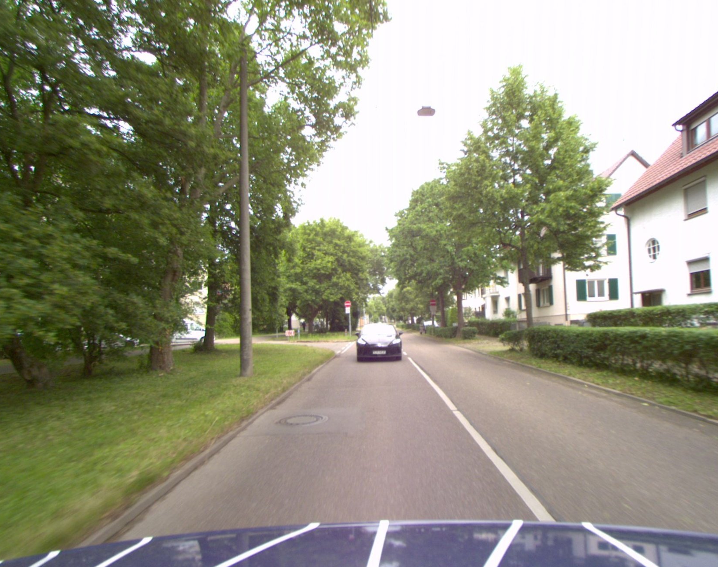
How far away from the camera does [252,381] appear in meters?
10.8

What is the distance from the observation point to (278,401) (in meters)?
8.14

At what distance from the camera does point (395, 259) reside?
26076 millimetres

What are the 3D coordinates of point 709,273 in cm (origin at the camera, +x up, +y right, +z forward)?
(36, 1269, 1355)

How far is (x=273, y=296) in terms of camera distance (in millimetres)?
21974

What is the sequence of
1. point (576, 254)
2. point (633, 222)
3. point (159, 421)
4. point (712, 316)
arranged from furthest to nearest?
point (633, 222)
point (576, 254)
point (712, 316)
point (159, 421)

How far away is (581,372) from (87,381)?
571 inches

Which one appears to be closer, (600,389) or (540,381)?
(600,389)

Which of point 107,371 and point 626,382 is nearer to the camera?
point 626,382

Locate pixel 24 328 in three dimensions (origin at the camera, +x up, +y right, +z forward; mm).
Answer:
(-576, -4034, 5058)

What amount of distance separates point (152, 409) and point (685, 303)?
711 inches

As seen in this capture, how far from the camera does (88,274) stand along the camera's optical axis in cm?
671

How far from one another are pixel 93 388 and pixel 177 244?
544 cm

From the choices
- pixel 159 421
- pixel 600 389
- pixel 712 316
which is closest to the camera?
pixel 159 421

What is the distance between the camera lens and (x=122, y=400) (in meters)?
8.82

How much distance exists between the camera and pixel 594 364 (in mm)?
9412

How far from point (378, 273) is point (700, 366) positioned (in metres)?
59.1

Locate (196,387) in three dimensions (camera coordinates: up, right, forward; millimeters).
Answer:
(-2748, -4197, 10385)

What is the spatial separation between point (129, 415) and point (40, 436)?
1.43 meters

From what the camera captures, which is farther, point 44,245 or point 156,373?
point 156,373

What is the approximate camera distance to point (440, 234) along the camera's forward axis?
2436 centimetres

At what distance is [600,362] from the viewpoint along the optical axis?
946 cm

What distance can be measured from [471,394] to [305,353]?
472 inches
